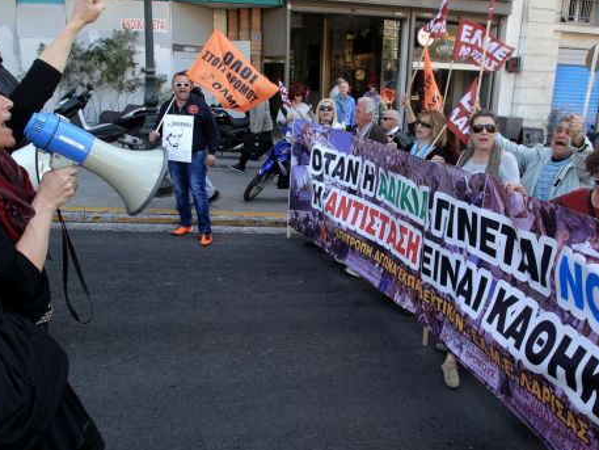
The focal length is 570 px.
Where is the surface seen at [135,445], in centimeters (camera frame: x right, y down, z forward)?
(-88, 118, 303)

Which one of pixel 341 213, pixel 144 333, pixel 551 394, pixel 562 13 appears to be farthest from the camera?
pixel 562 13

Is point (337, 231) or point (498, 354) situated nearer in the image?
point (498, 354)

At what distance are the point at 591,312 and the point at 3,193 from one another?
2.47 metres

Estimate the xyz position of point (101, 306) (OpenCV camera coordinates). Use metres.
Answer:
(-1.66, 0.68, 4.72)

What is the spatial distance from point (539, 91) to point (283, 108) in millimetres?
10429

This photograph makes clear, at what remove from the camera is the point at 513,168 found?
455 cm

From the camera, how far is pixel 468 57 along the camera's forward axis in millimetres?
7974

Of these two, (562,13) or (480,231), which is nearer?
(480,231)

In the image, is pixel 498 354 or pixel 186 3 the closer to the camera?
pixel 498 354

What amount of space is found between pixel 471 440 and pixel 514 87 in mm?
16535

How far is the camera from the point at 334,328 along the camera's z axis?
4.59m

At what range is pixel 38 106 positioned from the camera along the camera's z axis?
7.14 feet

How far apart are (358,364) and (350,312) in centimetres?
88

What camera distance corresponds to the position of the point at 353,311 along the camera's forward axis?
493 cm

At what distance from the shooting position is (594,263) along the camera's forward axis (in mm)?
2624

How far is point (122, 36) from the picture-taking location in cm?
1396

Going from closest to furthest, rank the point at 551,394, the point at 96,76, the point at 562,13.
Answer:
the point at 551,394 < the point at 96,76 < the point at 562,13

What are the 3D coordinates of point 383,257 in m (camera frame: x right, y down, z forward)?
(0.70, 0.27, 4.79)

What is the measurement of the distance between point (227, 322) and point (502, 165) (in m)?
2.50

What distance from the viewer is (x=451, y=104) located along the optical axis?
19151mm

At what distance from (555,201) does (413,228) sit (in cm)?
96

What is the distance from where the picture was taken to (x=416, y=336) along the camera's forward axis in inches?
178
